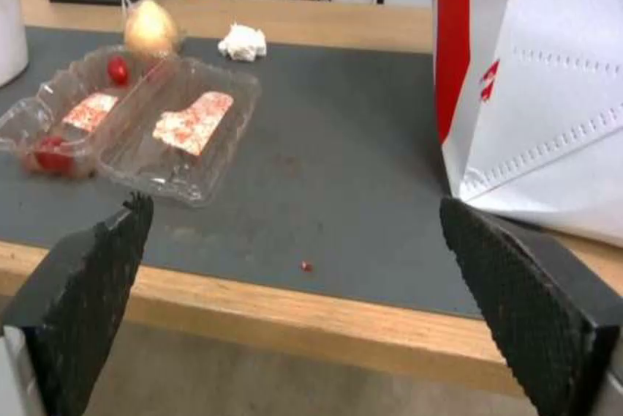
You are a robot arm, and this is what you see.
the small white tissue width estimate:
6.3cm.
